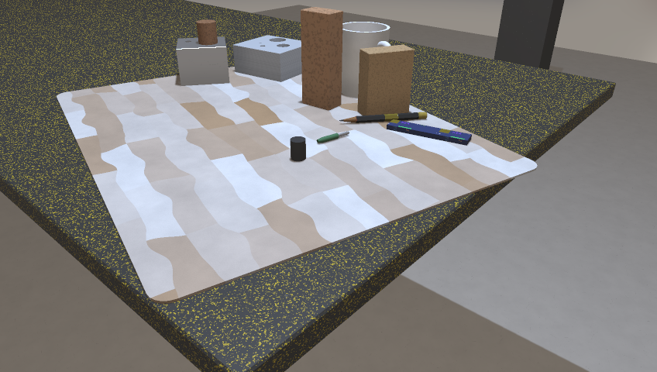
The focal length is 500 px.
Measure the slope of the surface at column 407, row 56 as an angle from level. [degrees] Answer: 90°.
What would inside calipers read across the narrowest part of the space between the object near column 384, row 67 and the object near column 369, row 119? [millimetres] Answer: 7 millimeters.
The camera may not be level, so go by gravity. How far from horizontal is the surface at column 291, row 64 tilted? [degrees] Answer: 90°.
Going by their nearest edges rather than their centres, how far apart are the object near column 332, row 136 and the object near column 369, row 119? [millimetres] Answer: 36 millimeters.
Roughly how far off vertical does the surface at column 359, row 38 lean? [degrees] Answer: 2°.
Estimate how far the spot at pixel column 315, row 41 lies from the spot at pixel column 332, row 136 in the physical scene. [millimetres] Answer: 151 millimeters.
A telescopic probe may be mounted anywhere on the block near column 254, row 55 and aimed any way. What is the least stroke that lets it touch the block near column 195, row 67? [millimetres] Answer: 13 millimeters.
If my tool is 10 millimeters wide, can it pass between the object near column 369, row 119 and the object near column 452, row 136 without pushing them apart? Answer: No.
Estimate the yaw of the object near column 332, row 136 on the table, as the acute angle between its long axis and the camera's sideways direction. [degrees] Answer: 36°.
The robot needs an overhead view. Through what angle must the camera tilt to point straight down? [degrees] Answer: 61°.
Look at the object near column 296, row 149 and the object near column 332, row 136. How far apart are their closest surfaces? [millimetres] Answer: 36 millimeters.
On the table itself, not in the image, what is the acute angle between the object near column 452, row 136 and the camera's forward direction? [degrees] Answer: 62°.
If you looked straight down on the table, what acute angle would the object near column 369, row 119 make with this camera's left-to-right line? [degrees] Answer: 10°.
